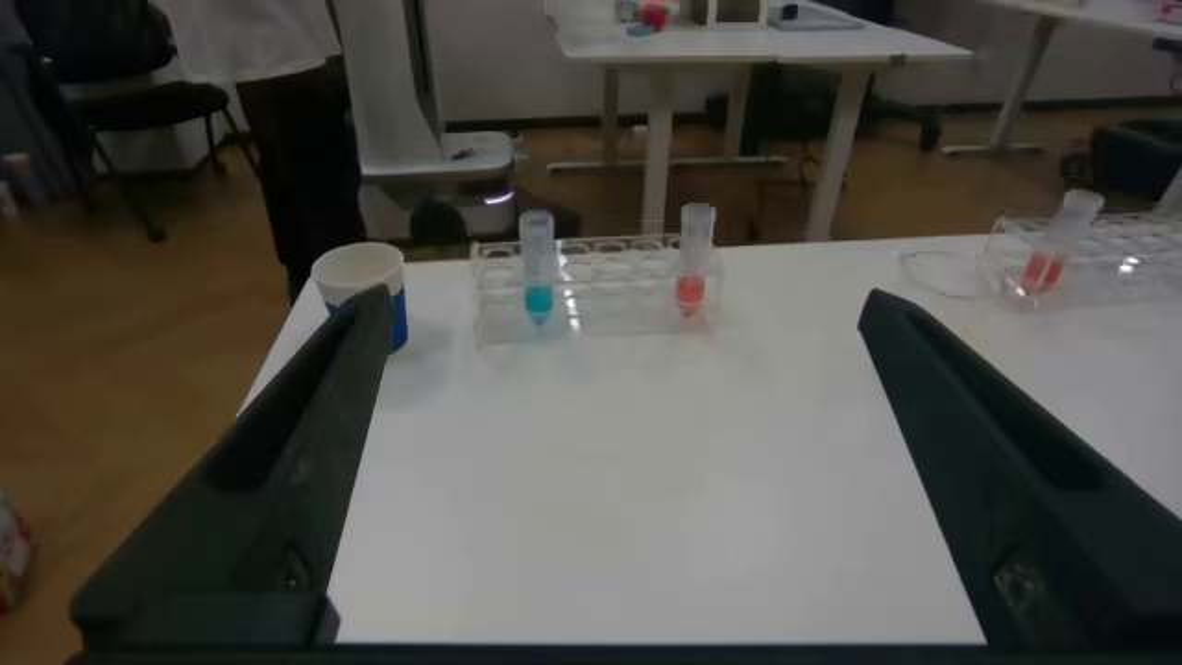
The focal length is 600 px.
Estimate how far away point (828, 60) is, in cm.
165.9
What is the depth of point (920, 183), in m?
2.76
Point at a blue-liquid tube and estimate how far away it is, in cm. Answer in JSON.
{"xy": [536, 224], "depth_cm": 52.3}
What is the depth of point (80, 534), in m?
1.22
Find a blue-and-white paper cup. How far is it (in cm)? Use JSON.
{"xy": [359, 266], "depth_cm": 53.3}
